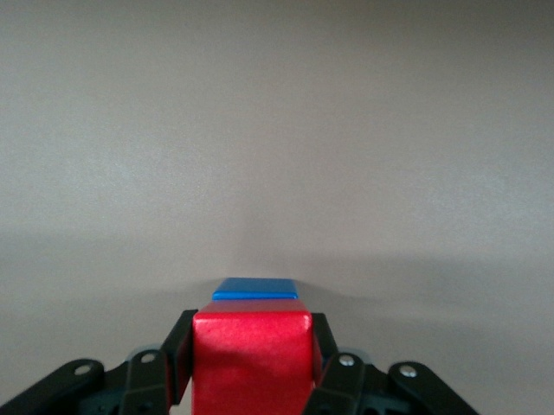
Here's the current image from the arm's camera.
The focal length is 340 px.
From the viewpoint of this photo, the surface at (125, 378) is 11 cm away.
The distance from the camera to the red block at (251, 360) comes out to 14 cm.
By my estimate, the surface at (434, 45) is 24 cm from the camera.
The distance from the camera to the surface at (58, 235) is 24 cm.
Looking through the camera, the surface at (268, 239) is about 24 cm away.
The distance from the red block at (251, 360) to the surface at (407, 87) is 21 cm.
